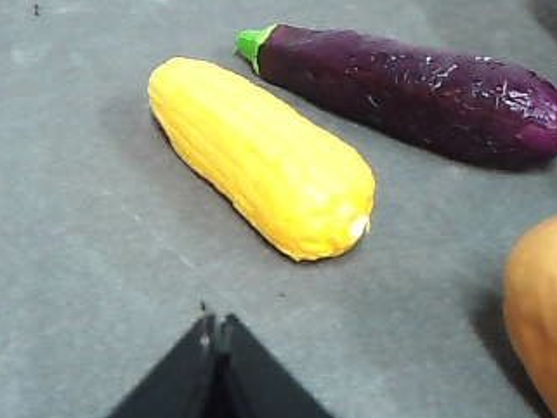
Which way is the yellow corn cob seen at (262, 155), left or right of the gripper jaws? Answer in JSON. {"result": "right"}
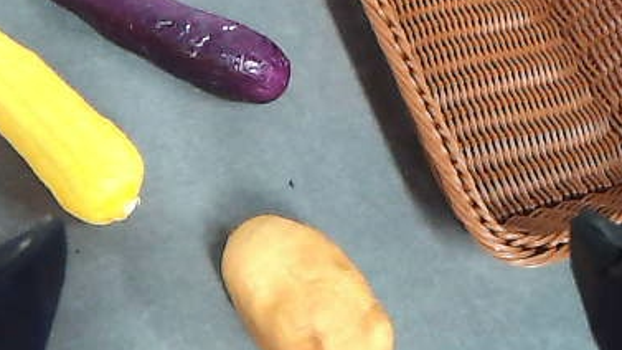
Which way is the yellow corn cob seen at (43, 119), left or right of the gripper jaws? Answer in JSON. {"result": "left"}
